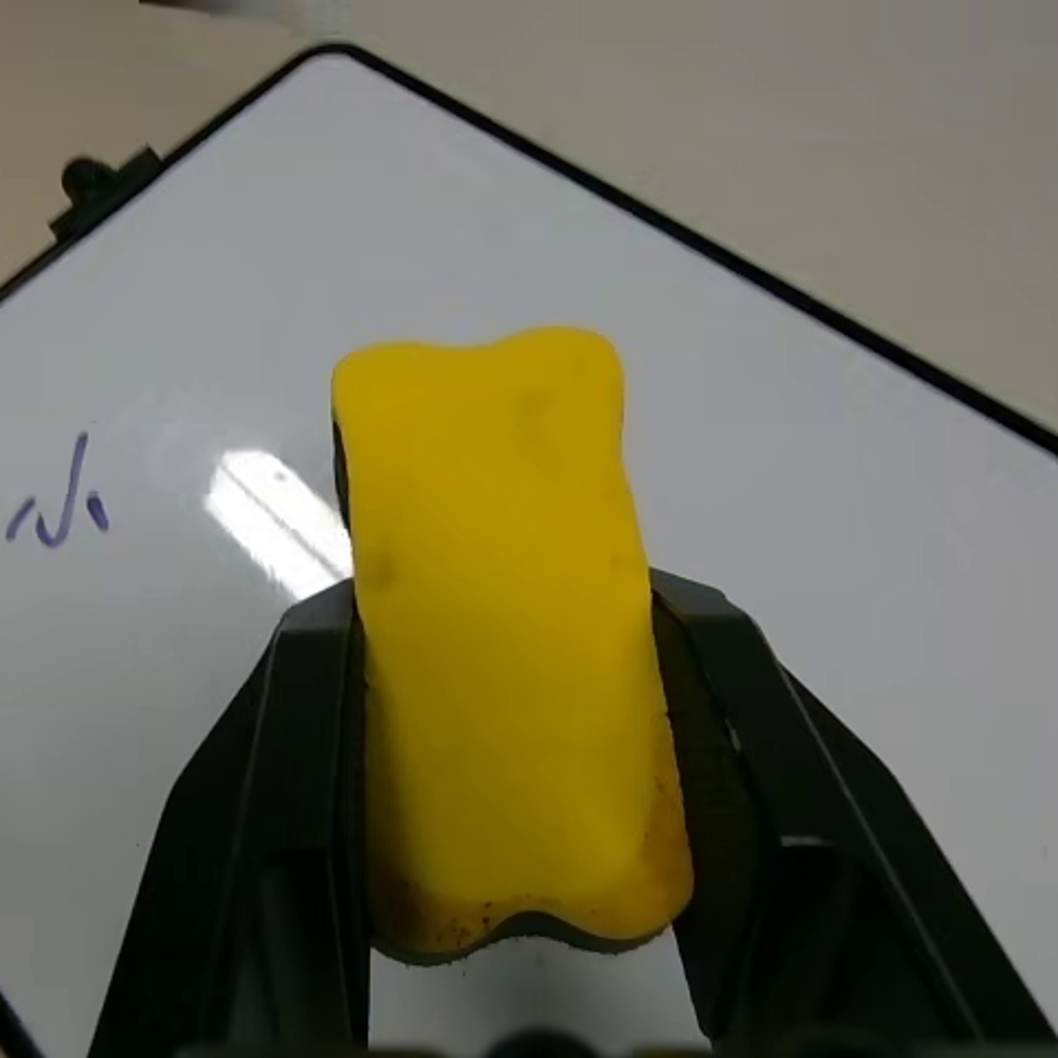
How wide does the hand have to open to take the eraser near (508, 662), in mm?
For the eraser near (508, 662), the width is 28 mm.
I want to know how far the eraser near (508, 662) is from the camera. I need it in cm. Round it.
From the viewpoint of this photo, the eraser near (508, 662) is 8 cm away.
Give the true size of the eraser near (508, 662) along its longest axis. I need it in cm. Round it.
The true length of the eraser near (508, 662), not its pixel size, is 6 cm.
